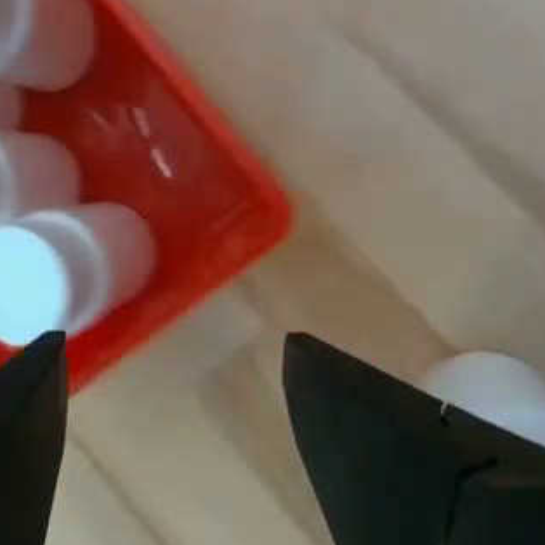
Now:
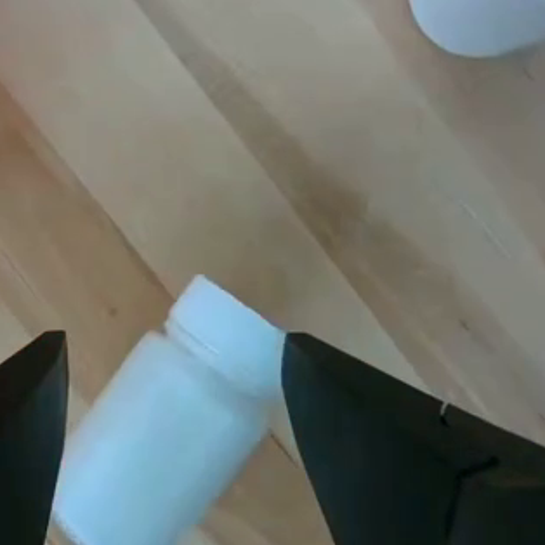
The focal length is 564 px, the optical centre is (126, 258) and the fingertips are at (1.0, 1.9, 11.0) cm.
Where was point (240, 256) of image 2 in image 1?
[538, 321]
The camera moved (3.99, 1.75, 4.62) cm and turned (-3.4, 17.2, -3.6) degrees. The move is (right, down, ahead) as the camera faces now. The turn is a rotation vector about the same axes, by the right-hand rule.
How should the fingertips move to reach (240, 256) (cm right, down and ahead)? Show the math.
In image 1: (538, 321)
Lens distortion: small
With the camera's turn undone = (538, 321) rotated by (3.4, -17.2, 3.6) degrees = (315, 297)
Disparity in x = 315 − 240 = 75 px
Pixels from centre = 315 − 126 = 189 px
Depth = (focal length × move right − pixels from centre × move ahead) / disparity = (564 × 3.99 − 189 × 4.62) / 75 = (2250.36 − 873.18) / 75 = 1377.18 / 75 = 18.4 cm
Right of the camera = (x − centre x) × depth / focal length = (240 − 126) × 18.4 / 564 = 3.7 cm
Down from the camera = (y − centre y) × depth / focal length = (256 − 258) × 18.4 / 564 = -0.1 cm
Offset = (right, down, depth) − fingertips = (3.7, -0.1, 18.4) − (1.0, 1.9, 11.0) = (2.7, -2.0, 7.4) cm
Between the fingers? no
